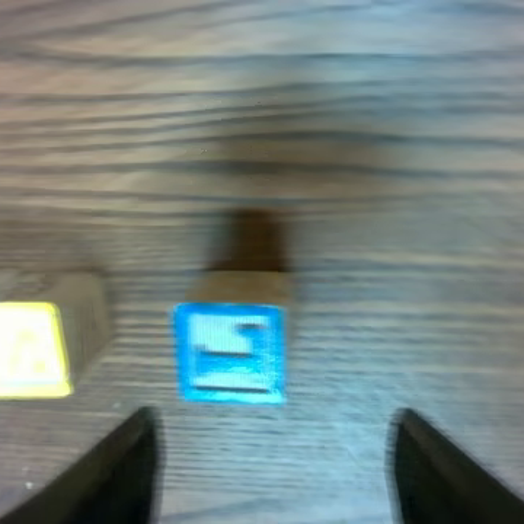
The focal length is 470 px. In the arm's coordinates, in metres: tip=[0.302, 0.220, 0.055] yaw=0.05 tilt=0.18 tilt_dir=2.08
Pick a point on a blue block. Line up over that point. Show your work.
Blue block: pixel (227, 334)
Spot straight below the gripper: (284, 357)
Error right in the image ~ -0.015 m
Error up in the image ~ 0.007 m
Image right, in the arm's axes = (cos(yaw), sin(yaw)) = (cos(0.05), sin(0.05)) = (0.999, 0.050)
Image up, in the arm's axes = (-sin(yaw), cos(yaw)) = (-0.050, 0.999)
Move = error right * image right + error up * image up = -0.015 * (0.999, 0.050) + 0.007 * (-0.050, 0.999) = (-0.015, 0.006) m
New position = tip + move = (0.302, 0.220) + (-0.015, 0.006) = (0.287, 0.226) m
Length of the move = sqrt((-0.015)**2 + 0.006**2) = 0.016 m
Lined up before the move (within 0.02 m)? 0.016 < 0.02, so yes
